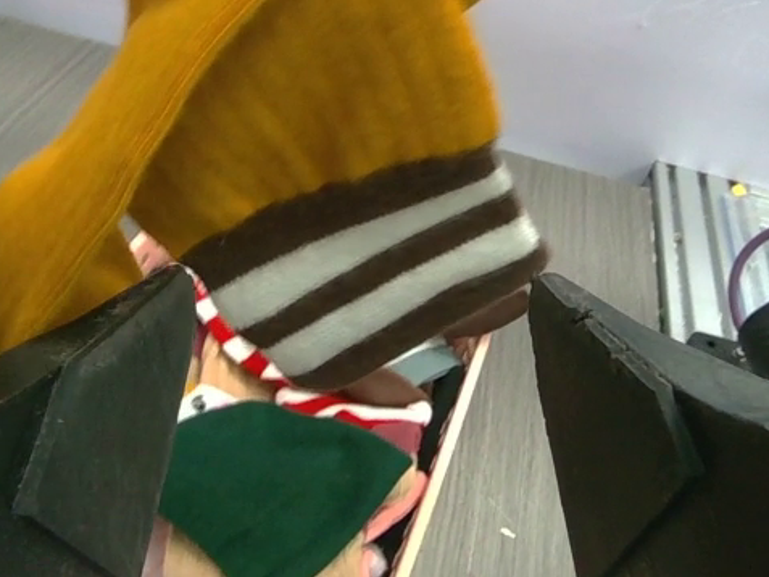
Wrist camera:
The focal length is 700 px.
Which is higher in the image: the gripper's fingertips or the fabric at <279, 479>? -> the gripper's fingertips
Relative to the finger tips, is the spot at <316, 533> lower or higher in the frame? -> lower
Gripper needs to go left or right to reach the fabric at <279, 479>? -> left
